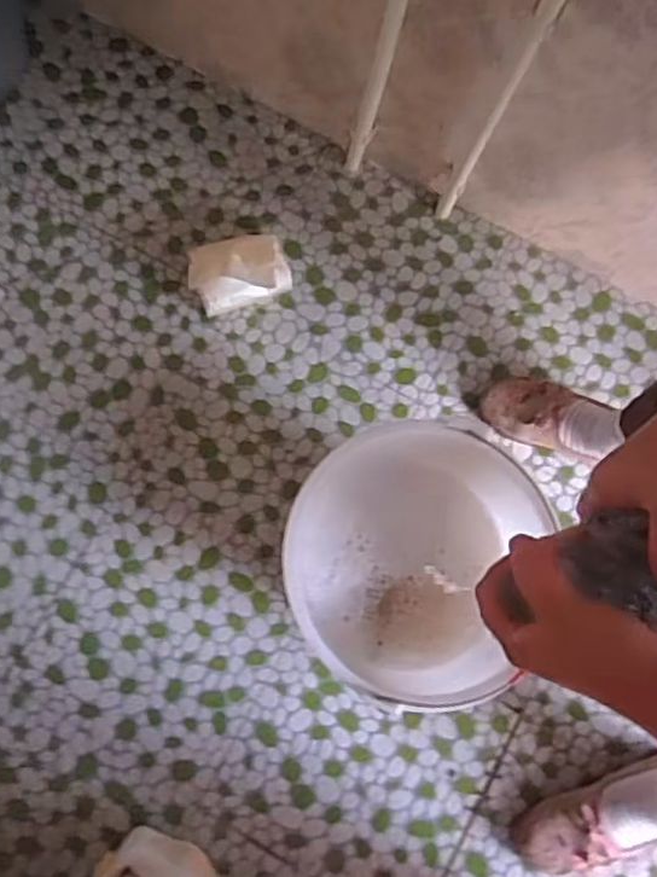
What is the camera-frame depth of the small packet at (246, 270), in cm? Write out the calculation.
Edges: (188, 287), (285, 254)
Real size across the line of sight ≈ 14.9 cm
Size in pixels = √((285 - 188)² + (287 - 254)²) = 102 px
Focal length ≈ 730 px
Depth = focal length × real size / size in pixels = 730 × 14.9 / 102 = 106.6 cm
